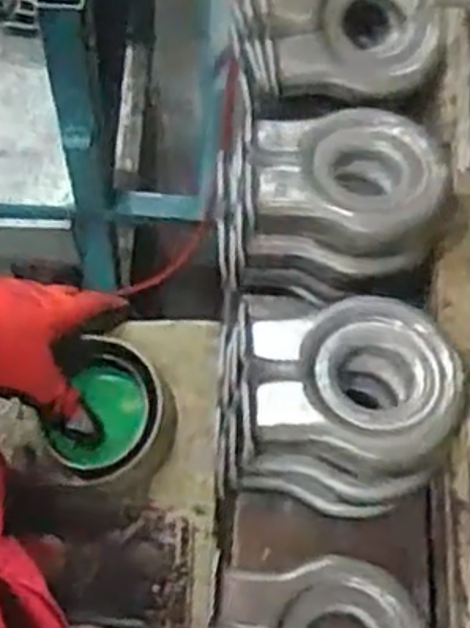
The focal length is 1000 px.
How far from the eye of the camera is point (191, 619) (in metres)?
0.598

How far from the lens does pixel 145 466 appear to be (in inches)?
24.81

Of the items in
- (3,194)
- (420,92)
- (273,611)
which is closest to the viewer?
(273,611)

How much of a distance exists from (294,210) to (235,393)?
114 mm

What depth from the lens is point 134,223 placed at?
112.0 centimetres

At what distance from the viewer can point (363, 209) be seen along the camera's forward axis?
1.911 feet

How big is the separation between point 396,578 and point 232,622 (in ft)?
0.330

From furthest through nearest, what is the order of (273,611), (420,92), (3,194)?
1. (3,194)
2. (420,92)
3. (273,611)

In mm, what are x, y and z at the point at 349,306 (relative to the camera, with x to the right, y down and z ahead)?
(65, -5, 581)

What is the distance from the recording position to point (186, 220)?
1.122 meters

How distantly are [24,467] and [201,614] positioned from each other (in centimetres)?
14.4

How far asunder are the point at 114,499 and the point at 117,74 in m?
1.248

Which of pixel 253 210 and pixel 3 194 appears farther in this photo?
pixel 3 194

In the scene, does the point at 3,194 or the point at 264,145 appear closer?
the point at 264,145

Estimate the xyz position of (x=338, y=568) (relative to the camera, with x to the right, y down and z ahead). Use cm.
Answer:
(5.7, 14.1, 58.0)

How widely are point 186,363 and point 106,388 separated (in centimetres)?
6.7

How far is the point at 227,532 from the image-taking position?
59.1cm

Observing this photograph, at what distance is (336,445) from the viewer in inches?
21.54

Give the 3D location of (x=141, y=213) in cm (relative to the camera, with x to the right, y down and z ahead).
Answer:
(-10.6, -11.3, 111.6)

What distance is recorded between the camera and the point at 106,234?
1.120 meters

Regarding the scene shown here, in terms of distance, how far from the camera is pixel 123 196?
1115 mm

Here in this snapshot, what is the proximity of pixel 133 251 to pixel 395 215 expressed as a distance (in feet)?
1.937

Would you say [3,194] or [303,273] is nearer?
[303,273]
